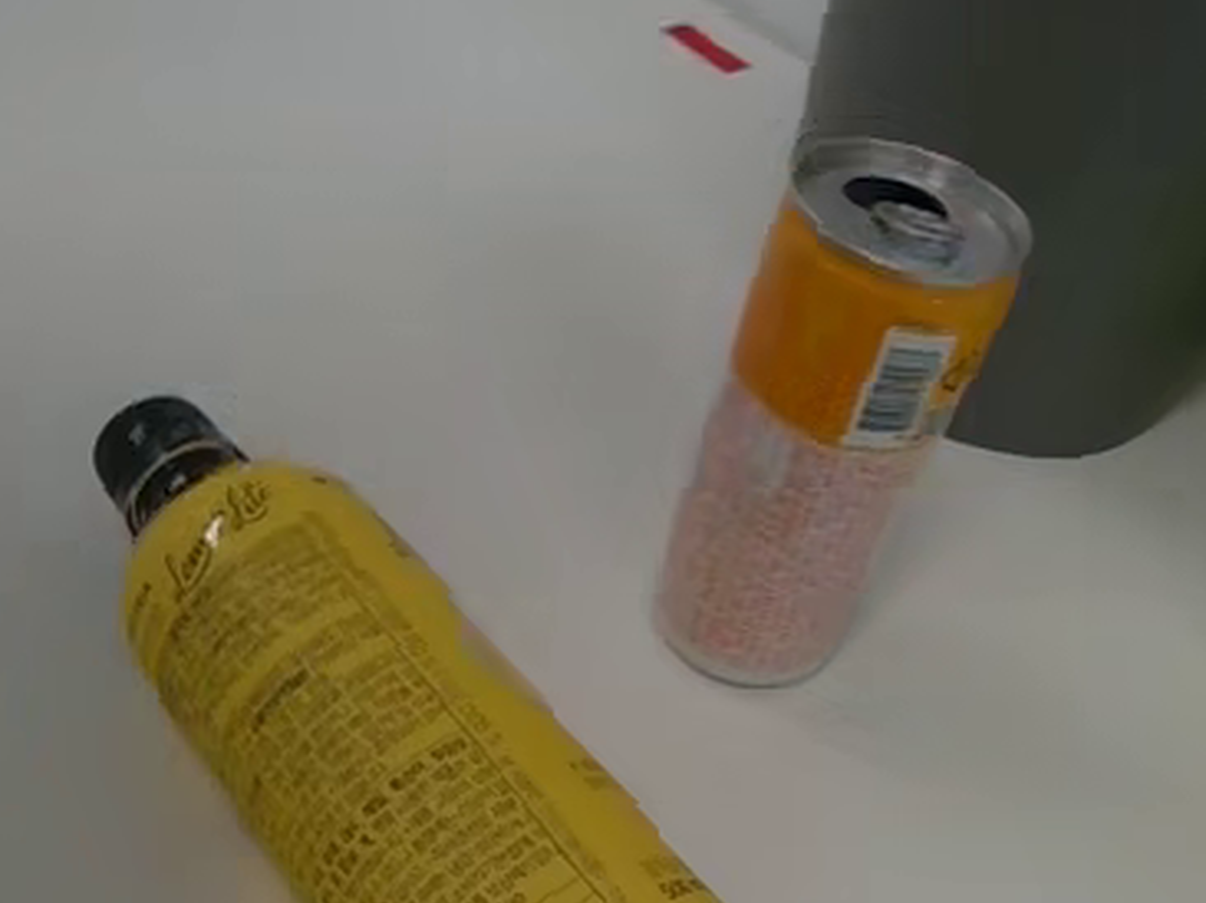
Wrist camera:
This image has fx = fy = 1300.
Looking through the camera, the orange can is about 25.9 centimetres away.
The true width of the orange can is 4.7 centimetres.
At full length, the orange can measures close to 13.7 centimetres.
